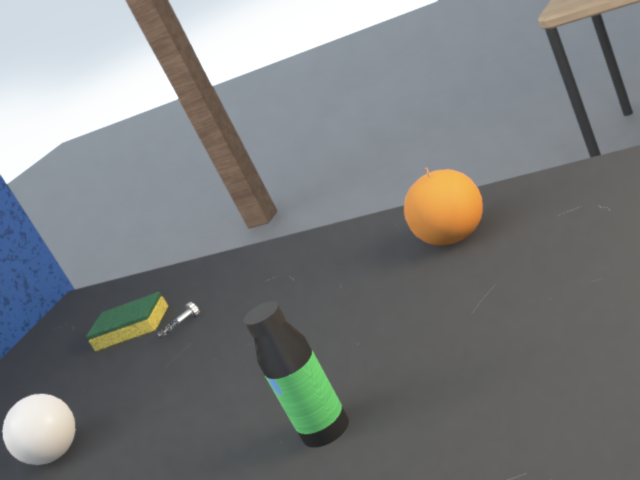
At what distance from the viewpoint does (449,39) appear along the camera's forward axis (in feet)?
14.174

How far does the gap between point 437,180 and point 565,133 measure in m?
1.922

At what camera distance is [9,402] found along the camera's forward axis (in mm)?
1067

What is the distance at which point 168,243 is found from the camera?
3.459 meters

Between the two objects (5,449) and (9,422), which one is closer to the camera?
(9,422)

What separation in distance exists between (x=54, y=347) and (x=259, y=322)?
0.593 m

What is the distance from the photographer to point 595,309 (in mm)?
702

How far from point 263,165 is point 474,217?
2988mm

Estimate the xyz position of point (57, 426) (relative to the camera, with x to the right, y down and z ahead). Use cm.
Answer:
(-25.7, 18.3, 85.6)

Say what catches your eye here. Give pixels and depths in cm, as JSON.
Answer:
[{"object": "sponge", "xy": [127, 321], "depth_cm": 106.0}, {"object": "ball", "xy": [39, 429], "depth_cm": 84.7}]

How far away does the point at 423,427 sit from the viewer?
0.667m

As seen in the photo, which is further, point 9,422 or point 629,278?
point 9,422

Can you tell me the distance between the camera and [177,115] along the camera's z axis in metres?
5.736

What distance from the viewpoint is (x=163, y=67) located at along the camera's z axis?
116.12 inches

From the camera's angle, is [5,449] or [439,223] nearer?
[439,223]

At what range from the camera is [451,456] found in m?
0.624

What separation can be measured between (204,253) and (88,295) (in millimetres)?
1884

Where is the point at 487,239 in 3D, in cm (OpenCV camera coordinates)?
(17.0, -0.1, 88.8)
